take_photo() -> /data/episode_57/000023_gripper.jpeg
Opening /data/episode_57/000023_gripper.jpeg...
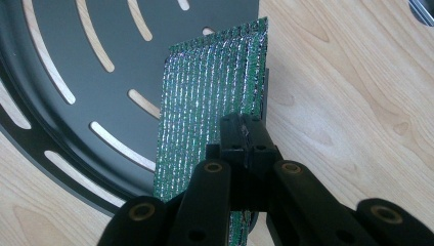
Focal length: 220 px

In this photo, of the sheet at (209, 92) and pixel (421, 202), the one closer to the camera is the sheet at (209, 92).
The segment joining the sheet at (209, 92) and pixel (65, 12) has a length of 14 cm.
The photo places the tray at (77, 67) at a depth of 18 cm.
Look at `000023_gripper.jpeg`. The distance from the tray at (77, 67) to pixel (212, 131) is 13 cm.
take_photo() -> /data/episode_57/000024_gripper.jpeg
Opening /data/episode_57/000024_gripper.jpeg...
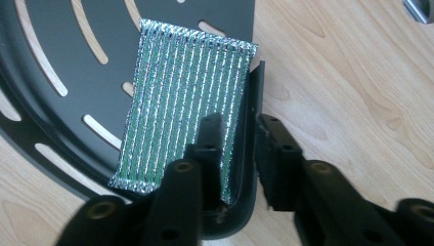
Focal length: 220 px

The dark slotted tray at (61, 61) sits 17 cm from the camera.
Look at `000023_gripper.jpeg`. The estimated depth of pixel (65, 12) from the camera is 18 cm.
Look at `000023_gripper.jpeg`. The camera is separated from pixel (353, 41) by 20 cm.
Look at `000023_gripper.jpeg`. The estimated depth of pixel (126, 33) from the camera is 18 cm.
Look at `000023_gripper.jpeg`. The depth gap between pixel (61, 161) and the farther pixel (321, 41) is 4 cm.
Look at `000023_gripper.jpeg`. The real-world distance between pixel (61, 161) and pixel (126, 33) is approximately 11 cm.
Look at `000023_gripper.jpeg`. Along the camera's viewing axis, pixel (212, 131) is 14 cm out.
